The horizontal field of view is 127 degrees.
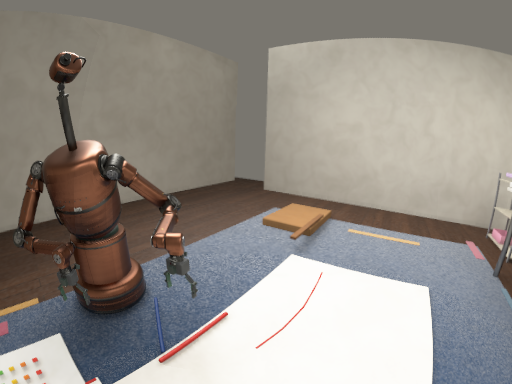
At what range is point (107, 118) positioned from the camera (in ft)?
9.54

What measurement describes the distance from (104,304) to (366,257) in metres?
2.12

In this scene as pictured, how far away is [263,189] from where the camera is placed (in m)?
4.81

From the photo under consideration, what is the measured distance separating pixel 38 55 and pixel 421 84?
5.68m

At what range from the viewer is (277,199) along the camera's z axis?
4025 millimetres

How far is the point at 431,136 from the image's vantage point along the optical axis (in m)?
2.86

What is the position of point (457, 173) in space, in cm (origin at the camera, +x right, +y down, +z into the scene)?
(320.6, -29.4, 269.3)

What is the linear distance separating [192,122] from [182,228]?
8.550 feet

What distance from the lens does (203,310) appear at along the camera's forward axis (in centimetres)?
125.5

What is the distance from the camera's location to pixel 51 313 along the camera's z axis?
2.965 feet

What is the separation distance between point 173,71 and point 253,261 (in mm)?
3698

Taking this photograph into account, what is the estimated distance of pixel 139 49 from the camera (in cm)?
303.4

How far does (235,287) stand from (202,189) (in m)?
3.31

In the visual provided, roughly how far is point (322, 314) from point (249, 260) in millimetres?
847

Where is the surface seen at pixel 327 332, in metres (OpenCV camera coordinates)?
(0.387, 0.761, 1.054)

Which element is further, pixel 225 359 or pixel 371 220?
pixel 371 220

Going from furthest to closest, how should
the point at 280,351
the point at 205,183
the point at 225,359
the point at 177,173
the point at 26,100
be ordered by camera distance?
the point at 205,183 > the point at 177,173 > the point at 26,100 > the point at 280,351 > the point at 225,359

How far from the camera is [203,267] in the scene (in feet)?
5.75

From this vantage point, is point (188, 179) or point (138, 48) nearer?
point (138, 48)

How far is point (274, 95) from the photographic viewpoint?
4.31m

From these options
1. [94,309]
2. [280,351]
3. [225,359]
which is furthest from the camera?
[94,309]

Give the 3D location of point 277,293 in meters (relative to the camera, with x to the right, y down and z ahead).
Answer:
(0.142, 0.670, 1.424)

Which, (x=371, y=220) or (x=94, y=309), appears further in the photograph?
(x=371, y=220)
